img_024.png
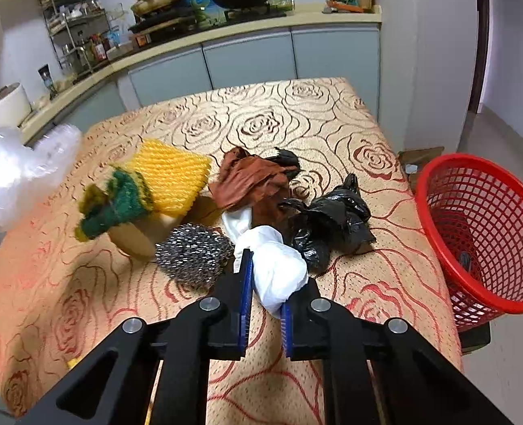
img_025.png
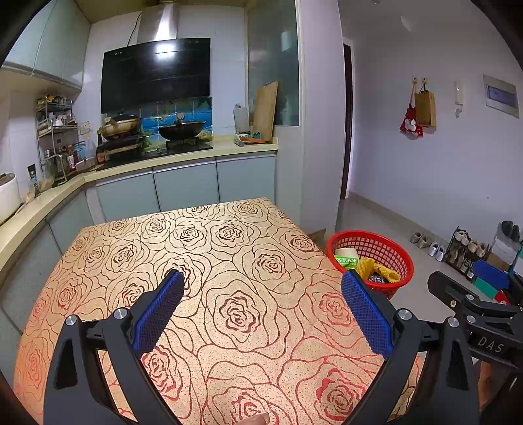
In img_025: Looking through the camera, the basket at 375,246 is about 18in away.
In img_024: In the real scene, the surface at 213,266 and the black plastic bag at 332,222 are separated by 3in, point to point.
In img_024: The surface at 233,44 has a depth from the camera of 32in.
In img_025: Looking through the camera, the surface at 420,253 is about 53in away.
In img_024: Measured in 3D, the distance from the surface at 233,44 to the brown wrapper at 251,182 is 37in.
